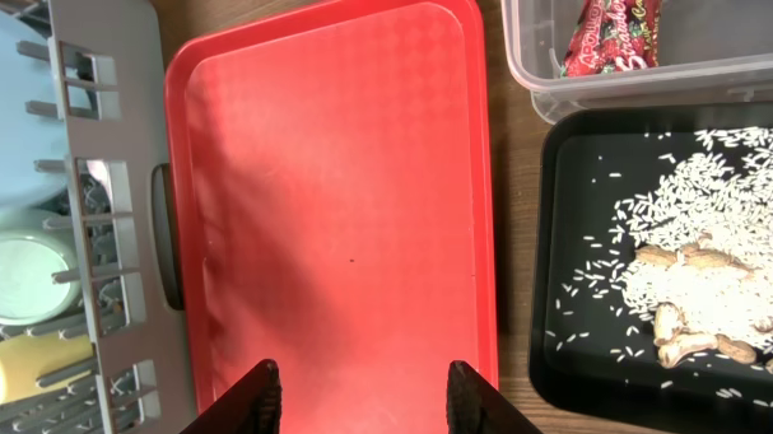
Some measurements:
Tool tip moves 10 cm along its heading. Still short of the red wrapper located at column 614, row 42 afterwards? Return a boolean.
true
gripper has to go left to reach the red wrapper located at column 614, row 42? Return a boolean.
false
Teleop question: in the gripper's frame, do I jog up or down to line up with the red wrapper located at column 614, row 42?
up
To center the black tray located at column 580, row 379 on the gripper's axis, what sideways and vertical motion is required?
right by 15.1 cm, down by 14.4 cm
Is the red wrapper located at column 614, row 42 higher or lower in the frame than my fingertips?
higher
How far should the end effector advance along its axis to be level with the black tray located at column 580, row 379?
roughly 14.6 cm
